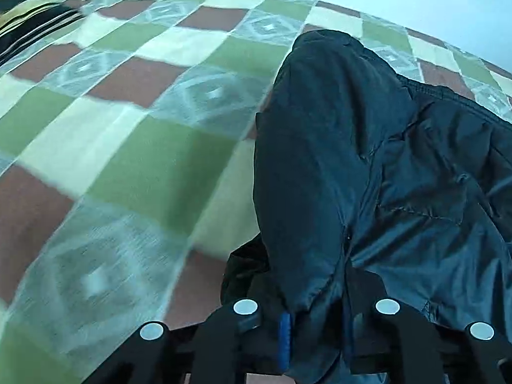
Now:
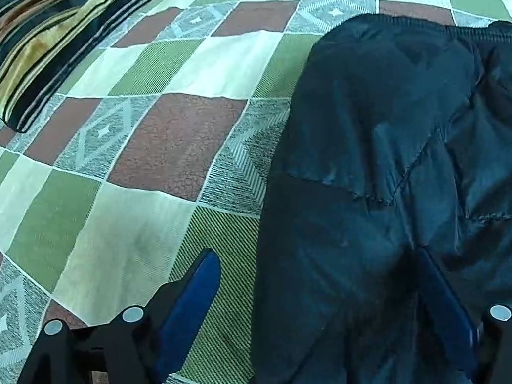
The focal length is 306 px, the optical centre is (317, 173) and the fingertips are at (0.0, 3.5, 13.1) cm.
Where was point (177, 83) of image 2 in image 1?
[28, 154]
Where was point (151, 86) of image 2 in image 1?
[12, 145]
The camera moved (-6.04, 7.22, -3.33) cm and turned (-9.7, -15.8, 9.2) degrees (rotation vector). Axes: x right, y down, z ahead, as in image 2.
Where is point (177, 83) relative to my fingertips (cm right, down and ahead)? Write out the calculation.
In image 1: (28, 154)
Lens distortion: too large to triangulate
Depth by eye ≈ 27.5 cm
Right of the camera ≈ -14.1 cm
Down from the camera ≈ -9.0 cm
Offset = (right, down, depth) − fingertips = (-14.1, -9.0, 27.5) − (0.0, 3.5, 13.1) = (-14.1, -12.5, 14.4) cm
Between the fingers? no
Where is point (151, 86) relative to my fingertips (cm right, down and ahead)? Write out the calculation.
In image 1: (12, 145)
Lens distortion: too large to triangulate
Depth by eye ≈ 28.1 cm
Right of the camera ≈ -17.6 cm
Down from the camera ≈ -9.2 cm
Offset = (right, down, depth) − fingertips = (-17.6, -9.2, 28.1) − (0.0, 3.5, 13.1) = (-17.6, -12.7, 15.0) cm
Between the fingers? no
